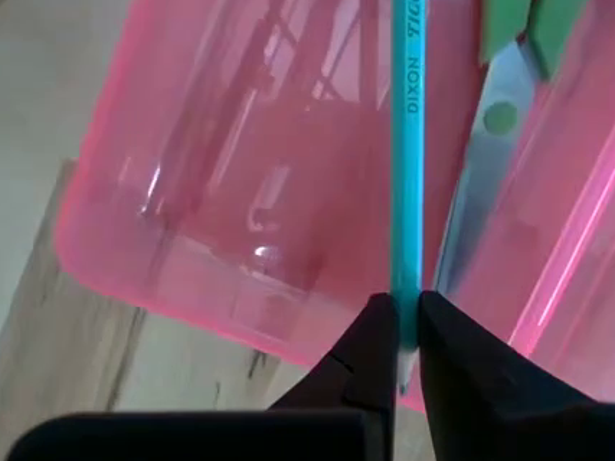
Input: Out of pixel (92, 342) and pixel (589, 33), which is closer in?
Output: pixel (589, 33)
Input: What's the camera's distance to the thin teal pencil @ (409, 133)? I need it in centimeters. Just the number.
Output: 9.8
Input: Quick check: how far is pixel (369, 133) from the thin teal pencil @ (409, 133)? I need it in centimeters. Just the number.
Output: 5.3
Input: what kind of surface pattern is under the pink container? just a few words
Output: wood grain planks
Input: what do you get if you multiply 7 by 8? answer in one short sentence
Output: 7 times 8 is 56.
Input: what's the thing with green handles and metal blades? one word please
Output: scissors
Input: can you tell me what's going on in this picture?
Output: a black gripper is holding a teal pencil over a translucent pink container that has a pair of green-handled scissors in it.
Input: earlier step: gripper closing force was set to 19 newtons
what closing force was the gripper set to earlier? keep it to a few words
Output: 19 newtons
